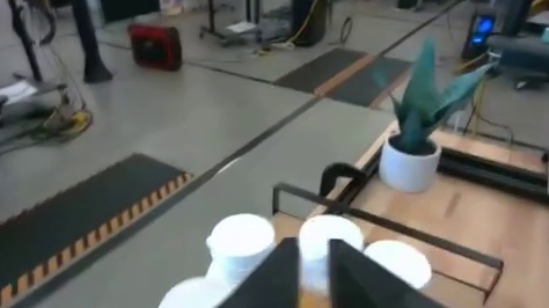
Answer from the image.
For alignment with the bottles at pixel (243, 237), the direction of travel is left.
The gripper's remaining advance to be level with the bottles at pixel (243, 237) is 4.3 in.
